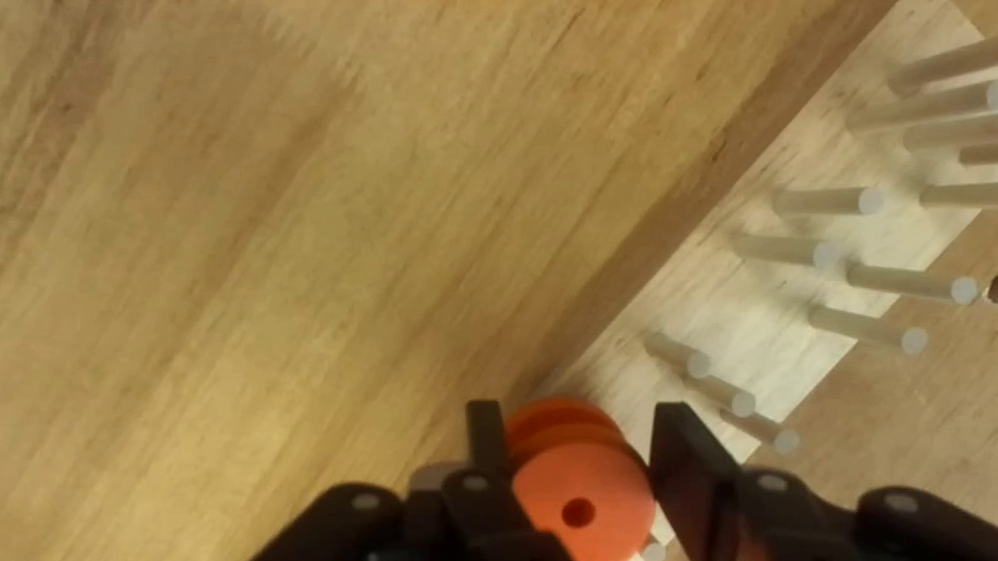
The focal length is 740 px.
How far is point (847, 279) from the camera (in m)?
0.193
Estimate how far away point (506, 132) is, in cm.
18.6
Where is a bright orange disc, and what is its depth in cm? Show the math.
Location: (581, 488)
Endpoints: (550, 448), (634, 553)
Span in the image = sqrt((634 - 550)^2 + (553 - 448)^2) = 134 px
Physical span: about 3.2 cm
Distance = focal length * physical span / span in the image = 740 * 3.2 / 134 = 17.7 cm
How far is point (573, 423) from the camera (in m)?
0.180
